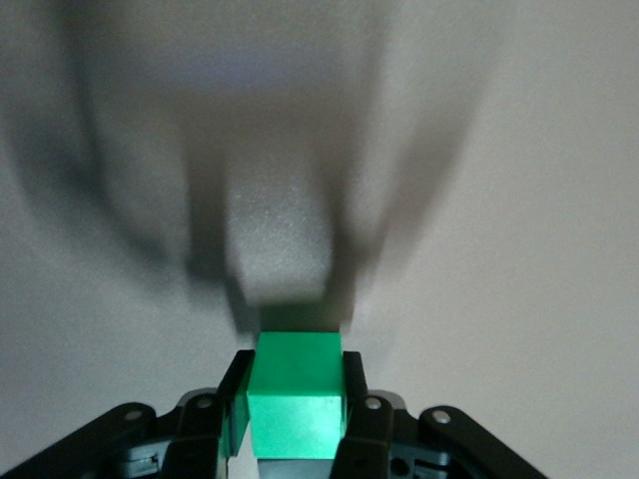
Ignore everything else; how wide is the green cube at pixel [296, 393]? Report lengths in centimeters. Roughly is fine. 3 centimeters
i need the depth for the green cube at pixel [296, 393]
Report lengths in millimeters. 130 millimeters
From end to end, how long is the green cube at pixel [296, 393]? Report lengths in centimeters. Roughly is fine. 5 centimeters
